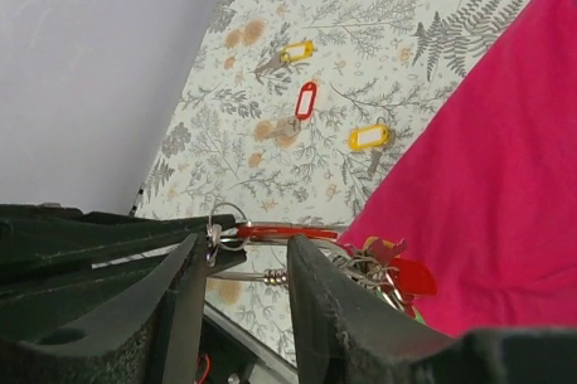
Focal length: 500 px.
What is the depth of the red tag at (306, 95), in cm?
61.8
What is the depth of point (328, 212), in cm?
52.9
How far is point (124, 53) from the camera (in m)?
0.773
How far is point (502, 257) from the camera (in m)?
0.383
